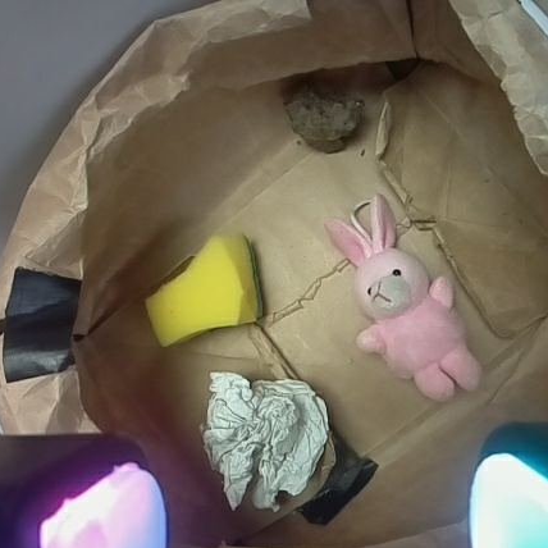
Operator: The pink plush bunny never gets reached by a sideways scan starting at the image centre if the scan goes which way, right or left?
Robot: left
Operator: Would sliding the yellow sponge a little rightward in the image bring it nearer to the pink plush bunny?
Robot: yes
